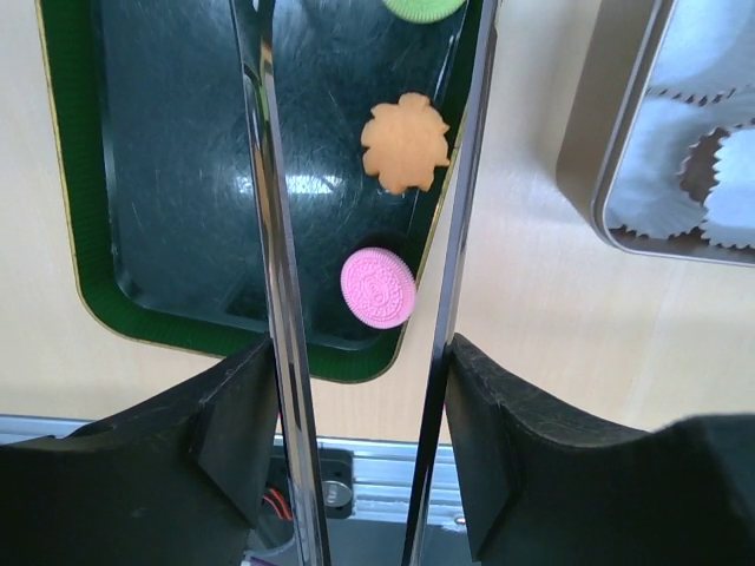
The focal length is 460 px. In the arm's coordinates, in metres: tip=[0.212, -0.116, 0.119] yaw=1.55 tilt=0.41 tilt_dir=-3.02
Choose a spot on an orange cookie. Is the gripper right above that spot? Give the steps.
Orange cookie: pixel (405, 140)
Going straight down, the gripper lands at: (381, 227)
Offset right in the picture ≈ 0.012 m
Offset up in the picture ≈ 0.048 m
Picture right, in the arm's axes = (cos(yaw), sin(yaw)) = (cos(1.55), sin(1.55)) = (0.021, 1.000)
Picture up, in the arm's axes = (-sin(yaw), cos(yaw)) = (-1.000, 0.021)
Move = offset right × picture right + offset up × picture up = 0.012 × (0.021, 1.000) + 0.048 × (-1.000, 0.021) = (-0.048, 0.013) m
New position = tip + move = (0.212, -0.116) + (-0.048, 0.013) = (0.164, -0.103) m
Length of the move = √((-0.048)² + 0.013²) = 0.050 m
Lined up (within 0.02 m)? 0.050 ≥ 0.02, so no
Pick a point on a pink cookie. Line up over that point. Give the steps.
Pink cookie: pixel (379, 289)
Going straight down, the gripper lands at: (381, 227)
Offset right in the picture ≈ 0.000 m
Offset up in the picture ≈ -0.028 m
Picture right, in the arm's axes = (cos(yaw), sin(yaw)) = (cos(1.55), sin(1.55)) = (0.021, 1.000)
Picture up, in the arm's axes = (-sin(yaw), cos(yaw)) = (-1.000, 0.021)
Move = offset right × picture right + offset up × picture up = 0.000 × (0.021, 1.000) + (-0.028) × (-1.000, 0.021) = (0.028, -0.001) m
New position = tip + move = (0.212, -0.116) + (0.028, -0.001) = (0.240, -0.117) m
Length of the move = √(0.028² + (-0.001)²) = 0.028 m
Already lined up (within 0.02 m)? 0.028 ≥ 0.02, so no
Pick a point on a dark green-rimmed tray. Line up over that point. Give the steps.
Dark green-rimmed tray: pixel (148, 97)
Going straight down, the gripper lands at: (381, 227)
Offset right in the picture ≈ -0.111 m
Offset up in the picture ≈ 0.065 m
Picture right, in the arm's axes = (cos(yaw), sin(yaw)) = (cos(1.55), sin(1.55)) = (0.021, 1.000)
Picture up, in the arm's axes = (-sin(yaw), cos(yaw)) = (-1.000, 0.021)
Move = offset right × picture right + offset up × picture up = -0.111 × (0.021, 1.000) + 0.065 × (-1.000, 0.021) = (-0.067, -0.110) m
New position = tip + move = (0.212, -0.116) + (-0.067, -0.110) = (0.145, -0.226) m
Length of the move = √((-0.067)² + (-0.110)²) = 0.129 m
Already lined up (within 0.02 m)? 0.129 ≥ 0.02, so no
